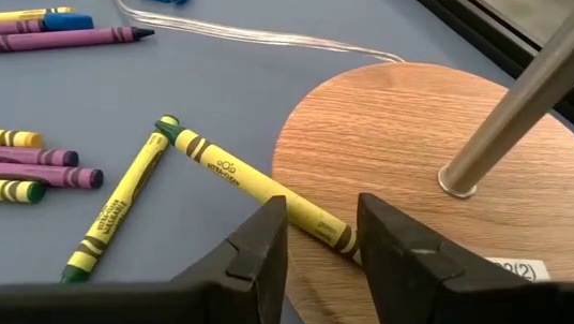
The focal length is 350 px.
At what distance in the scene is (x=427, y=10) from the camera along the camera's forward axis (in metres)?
0.259

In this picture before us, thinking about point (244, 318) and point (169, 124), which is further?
point (169, 124)

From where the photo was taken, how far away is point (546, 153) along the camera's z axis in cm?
14.0

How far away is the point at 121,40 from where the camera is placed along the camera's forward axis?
0.206 metres

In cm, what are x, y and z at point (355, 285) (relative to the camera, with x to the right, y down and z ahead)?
(2.0, 3.7, 10.5)

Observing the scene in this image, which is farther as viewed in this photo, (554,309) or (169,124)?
(169,124)

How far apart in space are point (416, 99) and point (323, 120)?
0.045 metres

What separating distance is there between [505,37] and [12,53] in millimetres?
299

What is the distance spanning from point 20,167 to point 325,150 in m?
0.128

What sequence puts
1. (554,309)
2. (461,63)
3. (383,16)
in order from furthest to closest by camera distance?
(383,16)
(461,63)
(554,309)

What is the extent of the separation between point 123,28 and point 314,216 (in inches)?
6.75

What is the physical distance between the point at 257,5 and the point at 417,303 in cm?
22.7

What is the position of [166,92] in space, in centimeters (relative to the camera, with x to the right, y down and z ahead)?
(-6.5, -3.7, 18.8)

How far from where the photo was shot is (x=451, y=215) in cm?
12.0

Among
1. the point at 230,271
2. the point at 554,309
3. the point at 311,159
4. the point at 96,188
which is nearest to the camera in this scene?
the point at 554,309

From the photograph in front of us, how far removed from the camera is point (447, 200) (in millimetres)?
124

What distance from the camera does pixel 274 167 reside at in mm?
128

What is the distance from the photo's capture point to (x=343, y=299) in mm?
103

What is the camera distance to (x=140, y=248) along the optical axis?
0.138 meters

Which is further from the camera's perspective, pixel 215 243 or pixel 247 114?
pixel 247 114

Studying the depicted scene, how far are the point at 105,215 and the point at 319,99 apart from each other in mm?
99

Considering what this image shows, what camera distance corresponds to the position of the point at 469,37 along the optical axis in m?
0.239

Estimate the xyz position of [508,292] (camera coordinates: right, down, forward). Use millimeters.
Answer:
(29, 17, 45)
